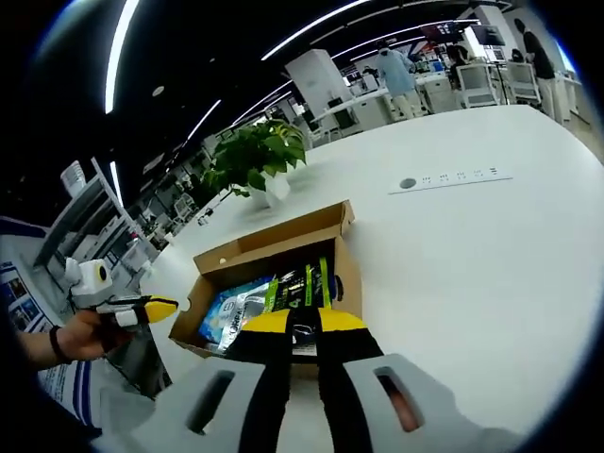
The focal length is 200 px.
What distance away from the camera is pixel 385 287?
0.802ft

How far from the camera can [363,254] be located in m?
0.314

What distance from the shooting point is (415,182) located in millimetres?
380

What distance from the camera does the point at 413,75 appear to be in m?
1.696

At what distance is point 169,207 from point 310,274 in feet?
20.739

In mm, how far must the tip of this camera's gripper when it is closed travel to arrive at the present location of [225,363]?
84

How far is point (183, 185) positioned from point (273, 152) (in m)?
5.978

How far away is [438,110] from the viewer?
190.2cm

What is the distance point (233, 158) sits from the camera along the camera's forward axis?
0.538 m

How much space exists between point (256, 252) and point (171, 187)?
622.4 cm

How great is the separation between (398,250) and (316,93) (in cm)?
564.6

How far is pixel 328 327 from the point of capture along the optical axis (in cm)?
8.7

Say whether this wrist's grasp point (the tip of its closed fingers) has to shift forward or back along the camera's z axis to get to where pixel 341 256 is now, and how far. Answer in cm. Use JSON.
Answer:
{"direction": "forward", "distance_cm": 8.6}

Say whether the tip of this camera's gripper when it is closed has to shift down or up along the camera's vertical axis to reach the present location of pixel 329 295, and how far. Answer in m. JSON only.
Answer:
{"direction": "down", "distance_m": 0.020}

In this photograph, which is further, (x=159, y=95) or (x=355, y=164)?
(x=159, y=95)

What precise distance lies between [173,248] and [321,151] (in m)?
1.119

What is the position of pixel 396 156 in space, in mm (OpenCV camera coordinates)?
(277, -197, 519)

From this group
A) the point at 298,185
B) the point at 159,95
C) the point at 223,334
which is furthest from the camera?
the point at 159,95

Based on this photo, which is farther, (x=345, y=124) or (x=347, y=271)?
(x=345, y=124)

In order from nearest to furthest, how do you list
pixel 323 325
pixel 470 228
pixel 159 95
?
pixel 323 325, pixel 470 228, pixel 159 95

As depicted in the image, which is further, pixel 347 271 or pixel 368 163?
pixel 368 163

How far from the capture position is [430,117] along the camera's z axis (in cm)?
63.8

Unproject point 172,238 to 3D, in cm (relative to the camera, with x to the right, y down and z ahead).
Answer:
(-98.5, 11.6, 126.4)

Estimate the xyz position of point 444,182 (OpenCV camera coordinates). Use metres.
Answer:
(0.290, -0.082, 0.326)

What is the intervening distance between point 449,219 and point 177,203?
572.8cm

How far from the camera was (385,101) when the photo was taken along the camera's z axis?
266.5 cm

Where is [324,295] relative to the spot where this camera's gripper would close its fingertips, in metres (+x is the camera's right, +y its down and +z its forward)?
(0.011, 0.021, 0.071)
